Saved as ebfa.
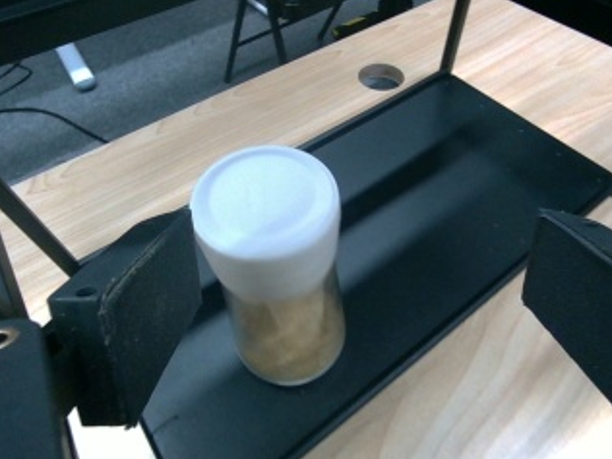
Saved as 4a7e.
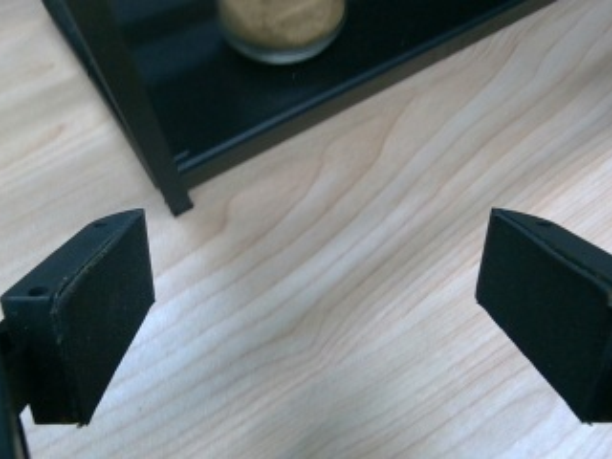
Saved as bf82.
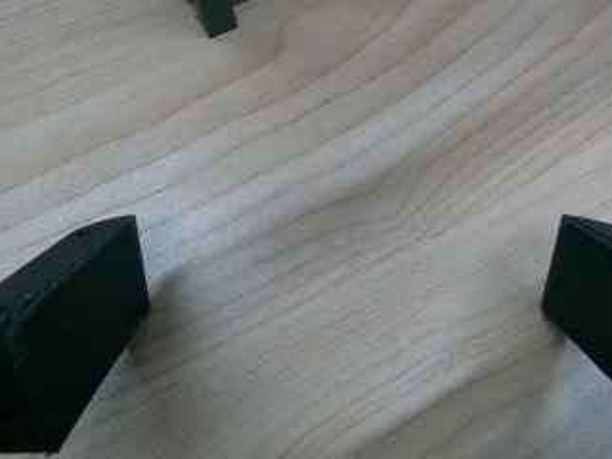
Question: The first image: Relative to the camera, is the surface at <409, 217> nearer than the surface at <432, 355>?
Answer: no

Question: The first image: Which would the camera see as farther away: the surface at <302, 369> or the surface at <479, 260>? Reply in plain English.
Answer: Out of the surface at <302, 369> and the surface at <479, 260>, the one further from the camera is the surface at <479, 260>.

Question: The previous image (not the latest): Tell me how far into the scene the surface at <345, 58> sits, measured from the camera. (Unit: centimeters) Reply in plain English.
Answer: In camera coordinates, the surface at <345, 58> has a depth of 23.7 centimeters.

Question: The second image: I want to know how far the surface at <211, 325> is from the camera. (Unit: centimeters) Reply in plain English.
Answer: The surface at <211, 325> sits 17.3 centimeters from the camera.

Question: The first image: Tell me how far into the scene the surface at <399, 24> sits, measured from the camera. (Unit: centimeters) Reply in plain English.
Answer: The distance from the camera to the surface at <399, 24> is 53.9 centimeters.

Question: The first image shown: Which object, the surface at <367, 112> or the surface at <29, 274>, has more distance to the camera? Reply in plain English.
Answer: Measured from the camera, the farther of the surface at <367, 112> and the surface at <29, 274> is the surface at <367, 112>.

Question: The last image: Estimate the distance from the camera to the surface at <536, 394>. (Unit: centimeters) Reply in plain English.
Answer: The surface at <536, 394> is at a depth of 11.7 centimeters.

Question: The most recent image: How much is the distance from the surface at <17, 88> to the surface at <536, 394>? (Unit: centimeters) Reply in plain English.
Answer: The surface at <17, 88> and the surface at <536, 394> are 21.7 centimeters apart.

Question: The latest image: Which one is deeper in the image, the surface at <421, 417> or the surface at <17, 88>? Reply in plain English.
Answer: Comparing the surface at <17, 88> with the surface at <421, 417>, the object at greater depth is the surface at <17, 88>.

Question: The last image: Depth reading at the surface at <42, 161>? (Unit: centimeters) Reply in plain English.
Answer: The depth of the surface at <42, 161> is 15.3 centimeters.

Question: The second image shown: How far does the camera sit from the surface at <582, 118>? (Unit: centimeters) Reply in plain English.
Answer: The depth of the surface at <582, 118> is 23.4 centimeters.

